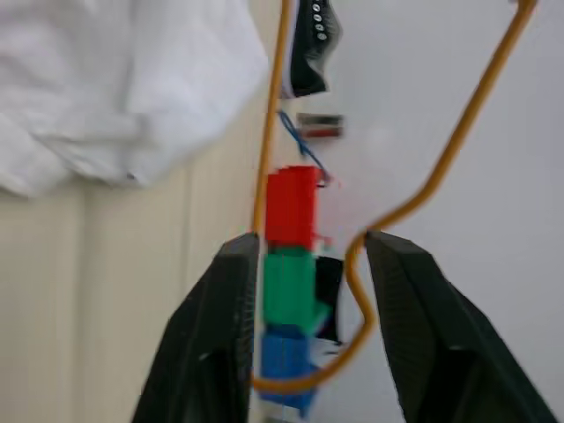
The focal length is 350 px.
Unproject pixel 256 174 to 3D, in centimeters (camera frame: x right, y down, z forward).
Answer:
(-3.5, -5.8, 54.1)

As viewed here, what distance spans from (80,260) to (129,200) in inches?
2.13

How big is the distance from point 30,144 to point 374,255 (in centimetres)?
17.6

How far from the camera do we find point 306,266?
0.487 metres

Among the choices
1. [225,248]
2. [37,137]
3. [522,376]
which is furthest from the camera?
[37,137]

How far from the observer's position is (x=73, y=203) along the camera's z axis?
0.204 meters

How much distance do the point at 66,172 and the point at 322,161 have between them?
541mm

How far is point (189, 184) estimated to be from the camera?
33.7 centimetres

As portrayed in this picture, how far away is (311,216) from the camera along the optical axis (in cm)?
48.4

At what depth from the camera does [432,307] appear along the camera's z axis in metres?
0.064

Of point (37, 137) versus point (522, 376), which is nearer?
point (522, 376)

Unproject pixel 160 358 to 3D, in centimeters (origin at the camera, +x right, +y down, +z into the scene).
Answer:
(-2.1, 2.6, 6.0)

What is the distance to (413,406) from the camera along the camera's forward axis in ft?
0.222

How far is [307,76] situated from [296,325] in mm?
371

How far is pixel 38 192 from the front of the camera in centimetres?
18.1

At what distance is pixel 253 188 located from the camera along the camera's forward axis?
531 millimetres

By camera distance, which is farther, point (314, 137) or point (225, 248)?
point (314, 137)
